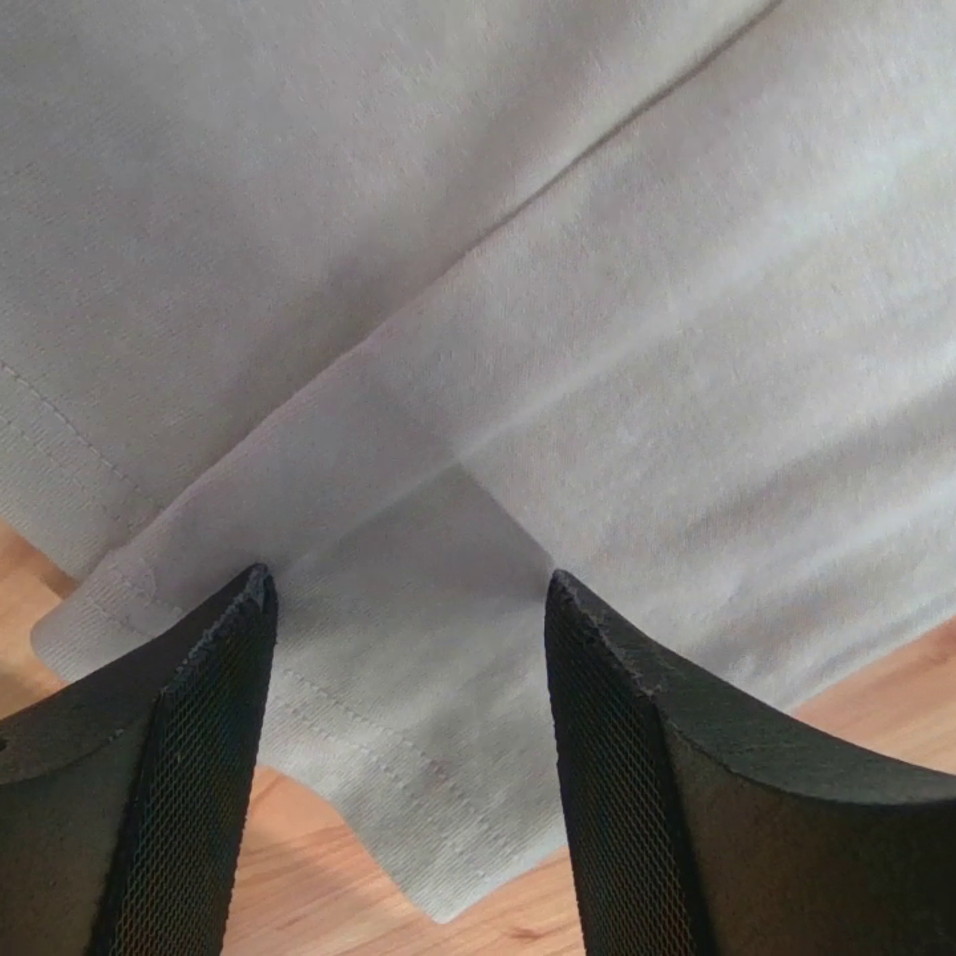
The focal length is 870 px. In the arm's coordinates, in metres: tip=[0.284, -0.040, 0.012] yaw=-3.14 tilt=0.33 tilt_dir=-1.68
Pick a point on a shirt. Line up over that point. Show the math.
Shirt: at (428, 657)
Spot straight below the gripper: (406, 580)
Error right in the image ≈ 0.004 m
Error up in the image ≈ -0.019 m
Image right, in the arm's axes = (cos(yaw), sin(yaw)) = (cos(-3.14), sin(-3.14)) = (-1.000, -0.002)
Image up, in the arm's axes = (-sin(yaw), cos(yaw)) = (0.002, -1.000)
Move = error right × image right + error up × image up = 0.004 × (-1.000, -0.002) + (-0.019) × (0.002, -1.000) = (-0.004, 0.019) m
Target = tip + move = (0.284, -0.040) + (-0.004, 0.019) = (0.280, -0.021) m
Length of the move = √((-0.004)² + 0.019²) = 0.019 m
Lined up already (within 0.02 m)? 0.019 < 0.02, so yes
